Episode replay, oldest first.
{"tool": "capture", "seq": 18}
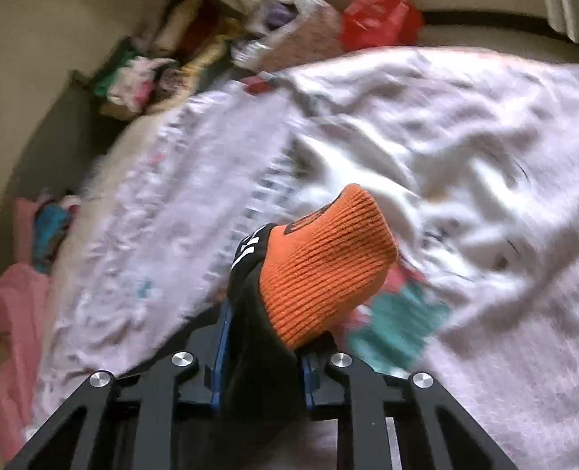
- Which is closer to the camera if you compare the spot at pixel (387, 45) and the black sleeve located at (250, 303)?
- the black sleeve located at (250, 303)
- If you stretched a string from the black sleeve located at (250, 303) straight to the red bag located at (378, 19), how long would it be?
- 123.7 cm
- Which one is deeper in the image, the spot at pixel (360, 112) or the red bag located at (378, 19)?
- the red bag located at (378, 19)
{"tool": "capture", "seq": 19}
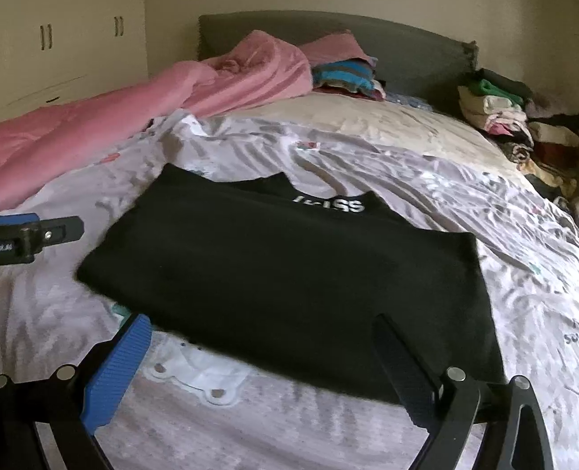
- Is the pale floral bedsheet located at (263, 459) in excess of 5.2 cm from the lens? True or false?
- true
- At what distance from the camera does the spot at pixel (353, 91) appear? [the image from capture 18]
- 18.4 cm
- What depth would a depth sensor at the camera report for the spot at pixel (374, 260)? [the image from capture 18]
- 8.8 cm
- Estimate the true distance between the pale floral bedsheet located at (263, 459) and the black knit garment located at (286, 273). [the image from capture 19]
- 15.4 cm
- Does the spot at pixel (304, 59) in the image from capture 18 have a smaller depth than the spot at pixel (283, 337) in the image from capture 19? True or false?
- false
